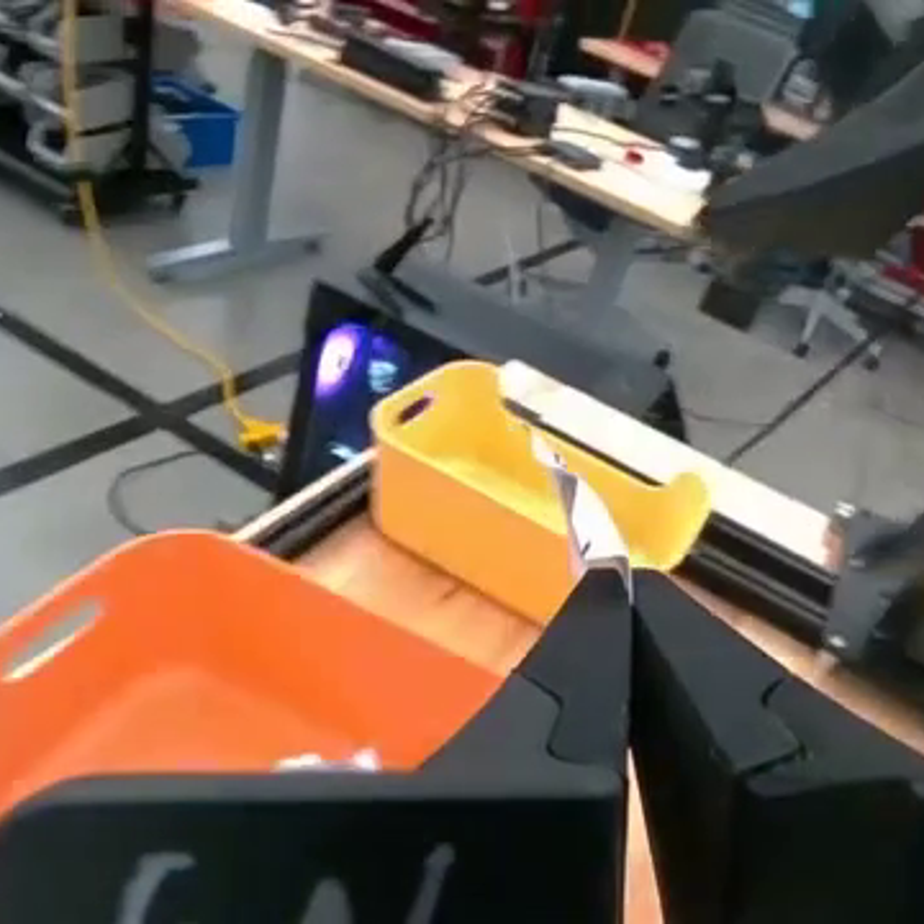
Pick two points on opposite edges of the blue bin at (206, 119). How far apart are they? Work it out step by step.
Physical size ≈ 31.4 cm
Edges: (192, 88), (225, 166)
Size in the image = √((225 - 192)² + (166 - 88)²) = 85 px
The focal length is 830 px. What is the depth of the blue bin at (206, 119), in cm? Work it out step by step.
Depth = focal length · physical size / size in the image = 830 · 31.4 / 85 = 306.6 cm
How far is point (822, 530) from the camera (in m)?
0.691
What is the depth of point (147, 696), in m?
0.378
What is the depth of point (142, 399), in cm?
196.0
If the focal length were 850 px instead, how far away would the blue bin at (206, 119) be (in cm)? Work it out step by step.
Depth = focal length · physical size / size in the image = 850 · 31.4 / 85 = 314.0 cm
